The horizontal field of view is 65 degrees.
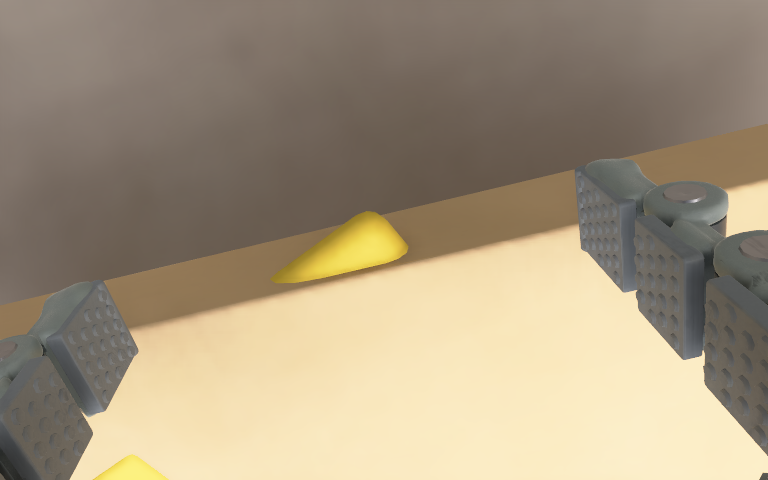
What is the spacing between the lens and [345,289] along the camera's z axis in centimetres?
17.3

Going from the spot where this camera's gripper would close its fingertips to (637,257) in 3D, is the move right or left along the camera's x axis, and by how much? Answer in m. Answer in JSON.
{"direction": "right", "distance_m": 0.059}

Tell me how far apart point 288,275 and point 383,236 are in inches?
1.22

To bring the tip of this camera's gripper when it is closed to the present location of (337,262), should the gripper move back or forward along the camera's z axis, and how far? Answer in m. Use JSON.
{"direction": "forward", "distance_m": 0.024}

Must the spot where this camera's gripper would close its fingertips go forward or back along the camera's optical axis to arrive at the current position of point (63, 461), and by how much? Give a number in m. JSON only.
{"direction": "back", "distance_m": 0.033}

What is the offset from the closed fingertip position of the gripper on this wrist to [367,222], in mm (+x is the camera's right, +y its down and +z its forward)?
(5, -10, 23)

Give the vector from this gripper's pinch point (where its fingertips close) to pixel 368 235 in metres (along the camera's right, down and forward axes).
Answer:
(0.005, -0.007, 0.022)

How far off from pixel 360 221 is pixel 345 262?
13mm

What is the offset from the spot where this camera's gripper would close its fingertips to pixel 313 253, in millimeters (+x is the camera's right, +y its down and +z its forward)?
(-12, -1, 27)

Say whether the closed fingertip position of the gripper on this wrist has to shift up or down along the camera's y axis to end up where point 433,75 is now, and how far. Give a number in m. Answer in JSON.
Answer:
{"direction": "up", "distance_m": 0.247}

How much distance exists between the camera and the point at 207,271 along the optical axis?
19.7 centimetres

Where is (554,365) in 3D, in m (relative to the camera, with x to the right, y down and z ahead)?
(0.054, 0.040, 0.191)

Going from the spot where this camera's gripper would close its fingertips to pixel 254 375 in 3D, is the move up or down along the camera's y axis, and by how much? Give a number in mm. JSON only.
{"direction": "down", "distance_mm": 36}

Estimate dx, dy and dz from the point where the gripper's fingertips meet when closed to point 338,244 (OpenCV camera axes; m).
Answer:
(-0.004, -0.004, 0.024)

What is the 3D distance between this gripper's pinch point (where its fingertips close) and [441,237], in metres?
0.042

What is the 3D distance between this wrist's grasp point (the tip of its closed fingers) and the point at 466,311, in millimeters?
48

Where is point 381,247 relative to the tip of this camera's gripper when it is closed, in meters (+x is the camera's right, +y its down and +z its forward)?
(0.009, -0.003, 0.024)

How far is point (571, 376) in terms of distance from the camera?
193mm

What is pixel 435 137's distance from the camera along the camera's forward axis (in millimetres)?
922
